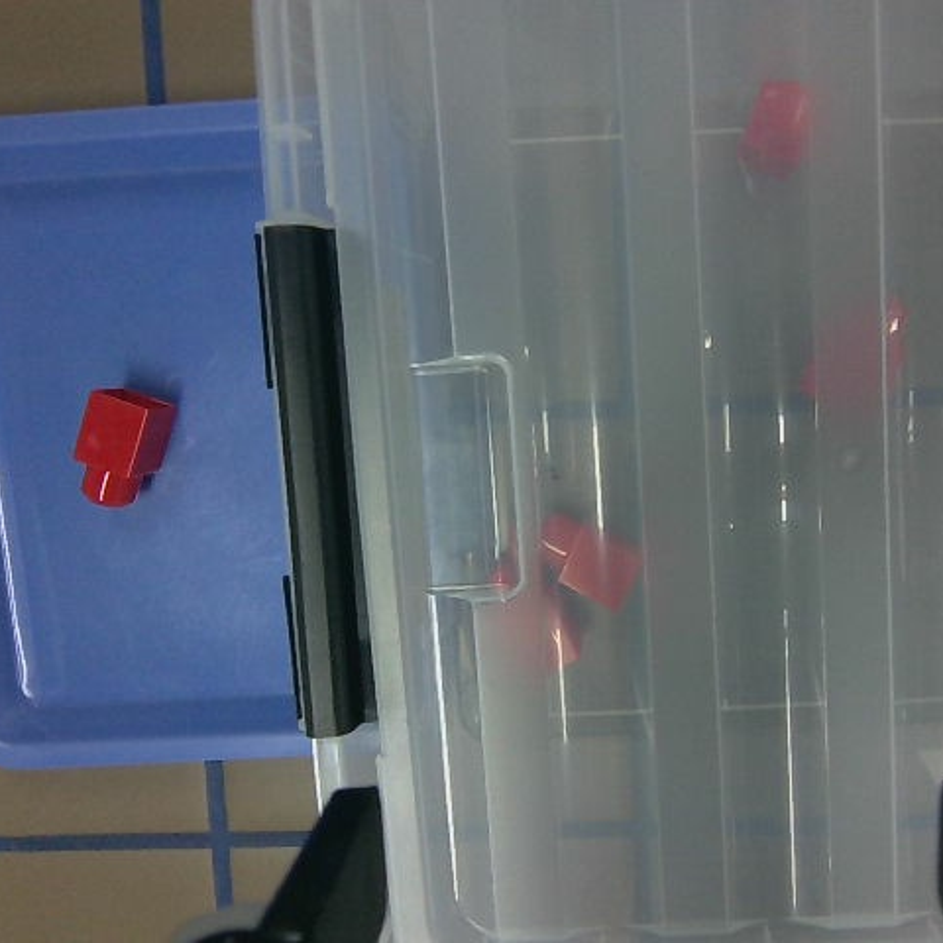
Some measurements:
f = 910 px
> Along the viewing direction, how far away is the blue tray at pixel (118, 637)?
Around 0.487 m.
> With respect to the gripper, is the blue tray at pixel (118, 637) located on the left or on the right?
It's left for the blue tray at pixel (118, 637).
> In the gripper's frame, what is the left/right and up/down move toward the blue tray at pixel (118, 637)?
Move 0.264 m left and 0.066 m down.
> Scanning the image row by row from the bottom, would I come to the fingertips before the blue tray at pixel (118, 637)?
Yes.
